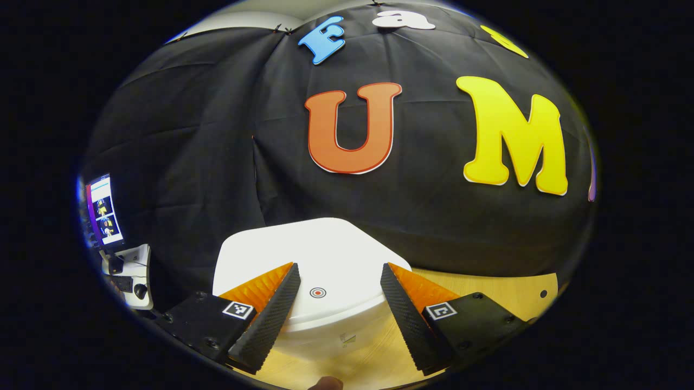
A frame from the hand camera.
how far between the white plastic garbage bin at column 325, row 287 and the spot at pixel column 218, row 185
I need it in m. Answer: 0.650 metres
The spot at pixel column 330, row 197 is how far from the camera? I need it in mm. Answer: 500 millimetres
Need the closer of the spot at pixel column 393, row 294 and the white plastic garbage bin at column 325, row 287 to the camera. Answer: the spot at pixel column 393, row 294
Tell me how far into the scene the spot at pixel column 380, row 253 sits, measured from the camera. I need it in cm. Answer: 18.4 centimetres
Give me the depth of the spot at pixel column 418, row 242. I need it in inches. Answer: 16.2 inches
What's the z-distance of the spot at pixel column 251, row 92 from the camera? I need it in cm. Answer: 52.2 centimetres
